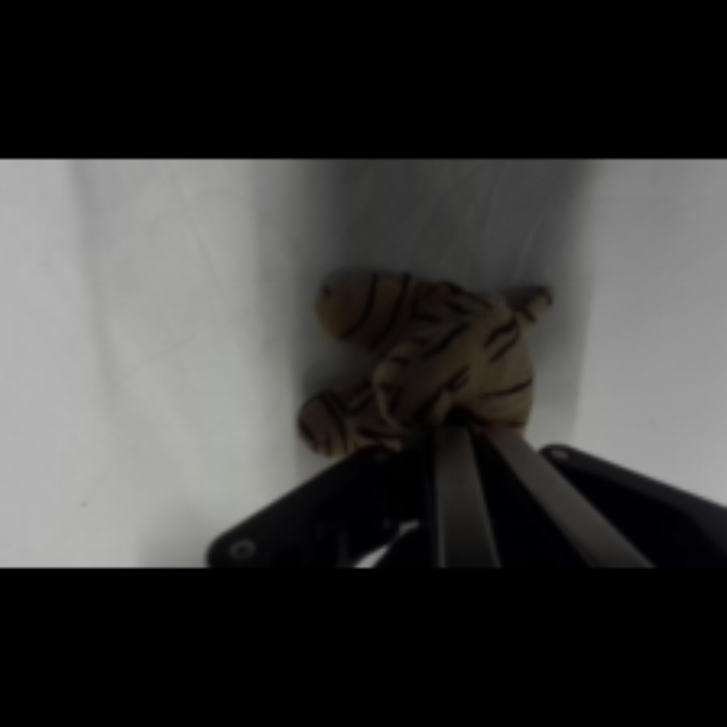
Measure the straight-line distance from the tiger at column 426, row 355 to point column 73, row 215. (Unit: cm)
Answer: Roughly 15.7 cm
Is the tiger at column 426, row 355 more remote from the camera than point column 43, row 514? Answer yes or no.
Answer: No
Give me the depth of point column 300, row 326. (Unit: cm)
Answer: Roughly 17.4 cm
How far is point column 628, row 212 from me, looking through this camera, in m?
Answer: Roughly 0.163 m
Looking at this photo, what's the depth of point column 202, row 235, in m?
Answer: Roughly 0.165 m
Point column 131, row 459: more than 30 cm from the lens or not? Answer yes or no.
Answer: No
